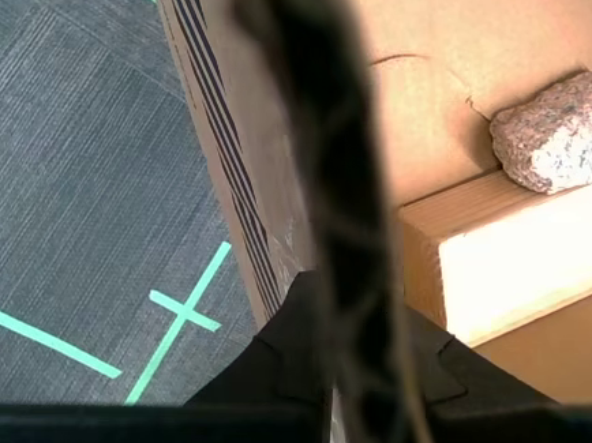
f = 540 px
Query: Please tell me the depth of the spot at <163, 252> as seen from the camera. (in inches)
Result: 11.2 inches or so.
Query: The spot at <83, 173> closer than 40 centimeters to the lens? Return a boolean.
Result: True
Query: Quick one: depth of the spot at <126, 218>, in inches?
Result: Looks like 10.8 inches.
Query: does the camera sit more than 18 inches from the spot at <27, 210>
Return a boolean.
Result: False
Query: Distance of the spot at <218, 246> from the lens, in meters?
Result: 0.295 meters.
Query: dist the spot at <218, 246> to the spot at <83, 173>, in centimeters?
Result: Approximately 8.0 centimeters.
